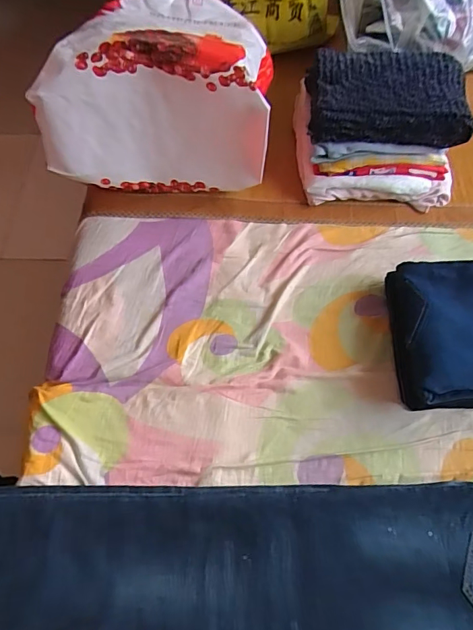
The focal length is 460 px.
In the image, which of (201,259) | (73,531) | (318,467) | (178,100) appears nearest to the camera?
(73,531)

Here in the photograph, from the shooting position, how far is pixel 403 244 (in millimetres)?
855

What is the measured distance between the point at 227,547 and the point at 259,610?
0.267 ft

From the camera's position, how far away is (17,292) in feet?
4.919

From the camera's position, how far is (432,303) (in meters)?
0.720

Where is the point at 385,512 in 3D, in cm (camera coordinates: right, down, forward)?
(20.5, 27.2, 63.0)

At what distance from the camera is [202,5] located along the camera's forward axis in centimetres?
82.2

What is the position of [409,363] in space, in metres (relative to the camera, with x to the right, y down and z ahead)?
(0.261, 0.073, 0.685)

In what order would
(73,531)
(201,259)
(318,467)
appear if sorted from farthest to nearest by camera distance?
(201,259)
(318,467)
(73,531)

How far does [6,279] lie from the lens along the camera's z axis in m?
1.501

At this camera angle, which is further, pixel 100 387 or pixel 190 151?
pixel 190 151

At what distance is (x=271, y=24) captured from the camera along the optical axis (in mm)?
1016

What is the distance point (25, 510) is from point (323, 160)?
2.442 ft

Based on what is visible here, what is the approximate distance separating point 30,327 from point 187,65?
3.543 ft

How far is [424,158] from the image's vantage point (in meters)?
0.853

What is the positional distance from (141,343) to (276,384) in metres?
0.231

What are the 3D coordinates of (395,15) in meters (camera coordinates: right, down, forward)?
(0.294, -0.553, 0.829)

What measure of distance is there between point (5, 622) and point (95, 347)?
0.373 m

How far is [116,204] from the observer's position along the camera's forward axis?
88.5cm

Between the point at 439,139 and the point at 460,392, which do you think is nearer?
the point at 460,392

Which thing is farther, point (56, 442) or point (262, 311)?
point (262, 311)

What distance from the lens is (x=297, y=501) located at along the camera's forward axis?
2.072ft

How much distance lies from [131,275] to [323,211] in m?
0.390
